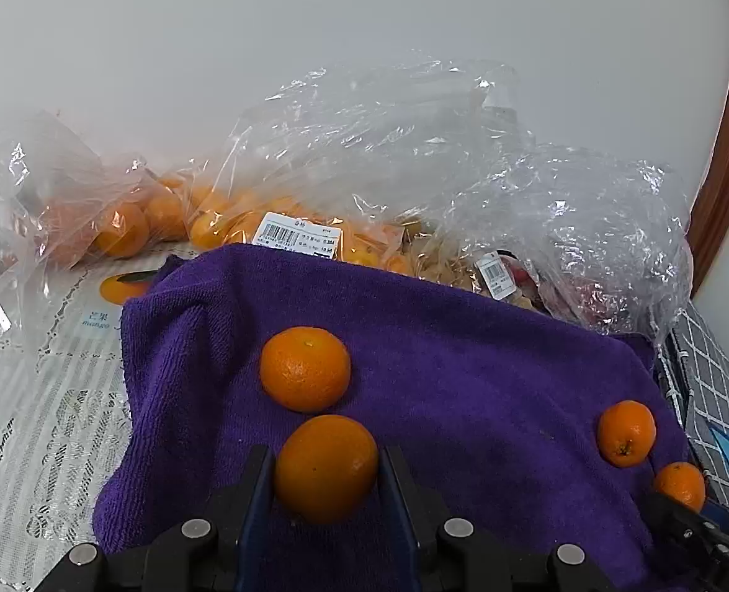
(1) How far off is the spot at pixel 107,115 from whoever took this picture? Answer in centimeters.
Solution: About 26.4cm.
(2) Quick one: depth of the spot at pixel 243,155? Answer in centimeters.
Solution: About 26.5cm.
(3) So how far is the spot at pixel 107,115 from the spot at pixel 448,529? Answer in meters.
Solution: About 0.387m.
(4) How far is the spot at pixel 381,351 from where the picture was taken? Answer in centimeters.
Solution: About 21.6cm.
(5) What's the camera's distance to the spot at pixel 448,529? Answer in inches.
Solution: About 2.8in.
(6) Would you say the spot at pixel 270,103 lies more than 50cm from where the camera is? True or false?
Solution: False.
